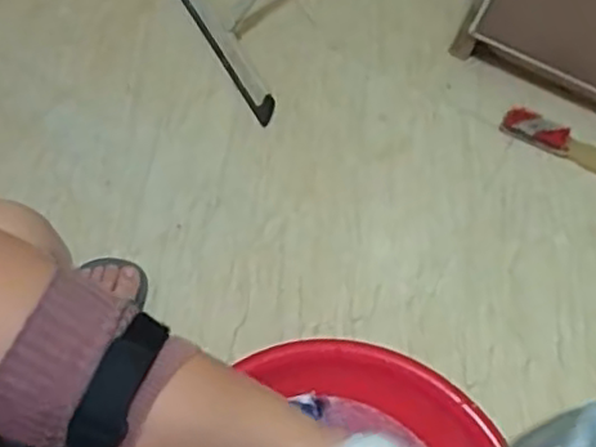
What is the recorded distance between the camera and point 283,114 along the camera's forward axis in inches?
41.16

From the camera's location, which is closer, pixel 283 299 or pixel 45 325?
pixel 45 325

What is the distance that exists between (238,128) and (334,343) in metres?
0.385

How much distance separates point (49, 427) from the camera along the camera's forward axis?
33.7 centimetres

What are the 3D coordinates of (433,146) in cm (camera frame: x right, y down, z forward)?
(19.0, -11.0, 104.2)

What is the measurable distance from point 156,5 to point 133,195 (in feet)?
1.135

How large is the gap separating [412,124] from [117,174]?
43.1cm

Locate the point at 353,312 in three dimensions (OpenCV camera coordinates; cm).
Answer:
(6.7, 11.0, 91.0)

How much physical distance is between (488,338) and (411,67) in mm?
425

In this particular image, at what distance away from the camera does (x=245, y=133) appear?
1.014 m

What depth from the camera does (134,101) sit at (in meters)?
1.050

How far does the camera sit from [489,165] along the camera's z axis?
1040 millimetres

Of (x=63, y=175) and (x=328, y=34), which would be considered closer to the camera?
(x=63, y=175)

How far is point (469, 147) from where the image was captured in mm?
1050

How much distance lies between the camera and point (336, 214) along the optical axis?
3.218ft

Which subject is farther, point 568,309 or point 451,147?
point 451,147

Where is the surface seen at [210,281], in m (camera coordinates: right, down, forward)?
(-0.112, 0.073, 0.908)

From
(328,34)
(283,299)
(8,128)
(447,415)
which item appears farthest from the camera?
(328,34)

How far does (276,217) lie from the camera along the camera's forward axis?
96.6cm

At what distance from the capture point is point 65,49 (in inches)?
42.68

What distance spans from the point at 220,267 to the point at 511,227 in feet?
1.289

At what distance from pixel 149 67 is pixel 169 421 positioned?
2.700 feet

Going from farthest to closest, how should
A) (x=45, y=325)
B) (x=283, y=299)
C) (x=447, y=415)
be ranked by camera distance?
1. (x=283, y=299)
2. (x=447, y=415)
3. (x=45, y=325)
